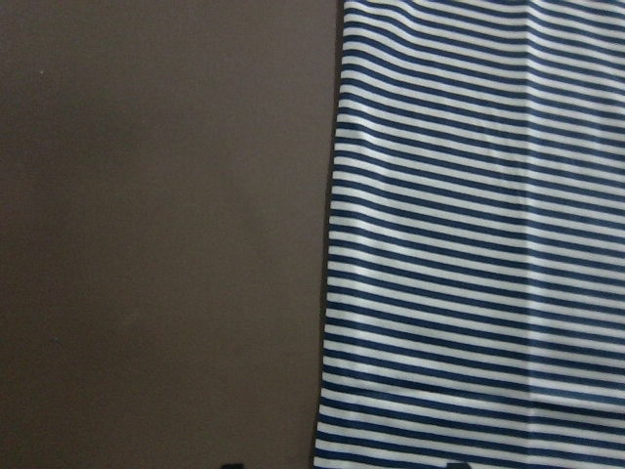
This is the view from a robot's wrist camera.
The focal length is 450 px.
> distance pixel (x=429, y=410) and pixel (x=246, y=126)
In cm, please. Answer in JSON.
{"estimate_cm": 14.0}
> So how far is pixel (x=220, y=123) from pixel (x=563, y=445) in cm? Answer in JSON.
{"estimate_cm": 20.0}
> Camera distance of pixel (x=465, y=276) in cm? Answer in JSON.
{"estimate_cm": 20.0}
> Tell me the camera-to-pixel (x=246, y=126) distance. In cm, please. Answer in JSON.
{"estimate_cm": 18.8}
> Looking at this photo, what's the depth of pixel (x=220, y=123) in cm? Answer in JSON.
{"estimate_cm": 18.7}
